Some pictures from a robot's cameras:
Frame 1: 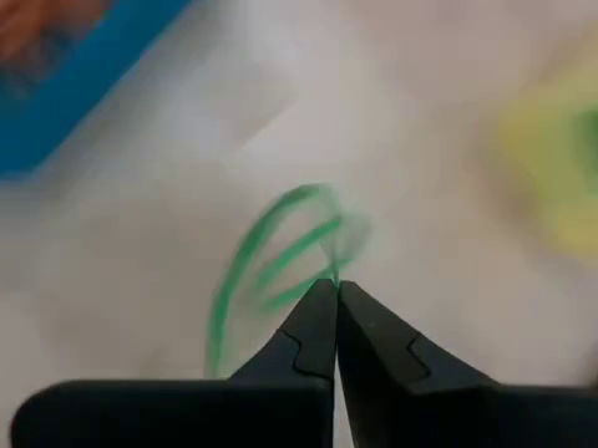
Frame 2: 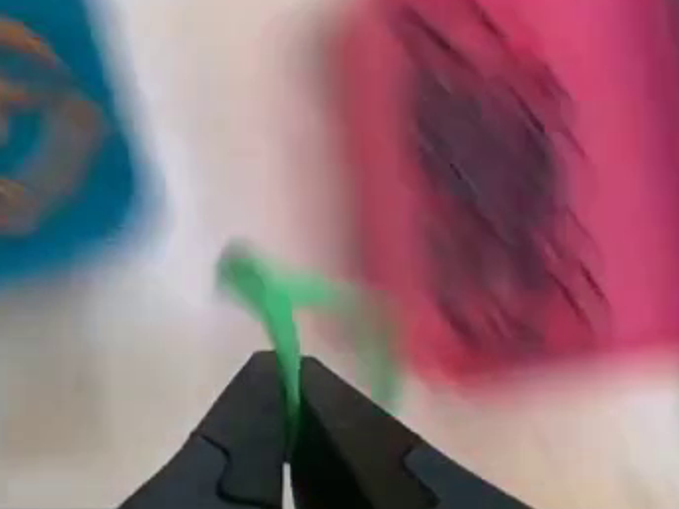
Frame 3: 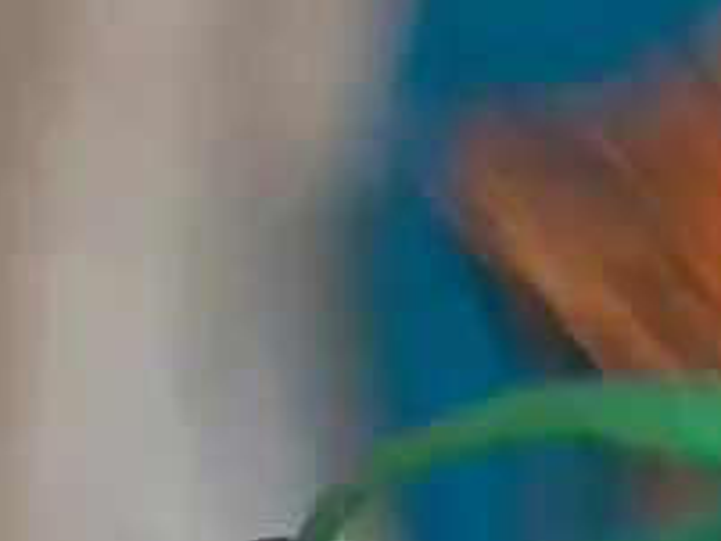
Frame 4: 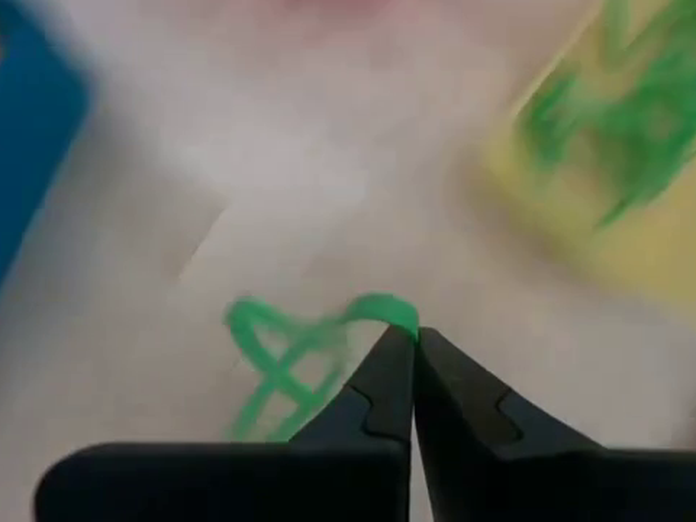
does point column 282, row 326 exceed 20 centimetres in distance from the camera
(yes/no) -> yes
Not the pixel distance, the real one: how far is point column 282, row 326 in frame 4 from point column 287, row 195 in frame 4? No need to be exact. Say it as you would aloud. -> seven centimetres
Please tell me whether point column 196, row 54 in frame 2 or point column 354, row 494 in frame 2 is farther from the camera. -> point column 196, row 54 in frame 2
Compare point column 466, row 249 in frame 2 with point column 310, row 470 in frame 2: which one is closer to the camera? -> point column 310, row 470 in frame 2
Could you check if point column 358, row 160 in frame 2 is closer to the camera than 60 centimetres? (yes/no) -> yes
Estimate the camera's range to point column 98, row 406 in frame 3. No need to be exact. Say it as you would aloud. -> twenty-five centimetres
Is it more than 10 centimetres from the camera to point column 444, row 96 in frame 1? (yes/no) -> yes
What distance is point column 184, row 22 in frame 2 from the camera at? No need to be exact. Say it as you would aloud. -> twenty-eight centimetres
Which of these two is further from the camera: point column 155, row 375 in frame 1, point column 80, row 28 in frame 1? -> point column 155, row 375 in frame 1
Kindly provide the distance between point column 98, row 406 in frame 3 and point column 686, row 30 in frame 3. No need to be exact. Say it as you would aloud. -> fifteen centimetres
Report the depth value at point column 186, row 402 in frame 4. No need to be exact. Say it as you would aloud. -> twenty-three centimetres
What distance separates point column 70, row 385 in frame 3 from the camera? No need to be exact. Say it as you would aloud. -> twenty-five centimetres
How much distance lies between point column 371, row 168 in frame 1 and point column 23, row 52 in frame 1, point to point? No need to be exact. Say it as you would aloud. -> nineteen centimetres
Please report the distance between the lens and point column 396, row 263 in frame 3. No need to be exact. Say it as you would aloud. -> twenty-seven centimetres
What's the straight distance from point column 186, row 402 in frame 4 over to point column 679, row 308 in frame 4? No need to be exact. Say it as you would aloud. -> twenty-six centimetres
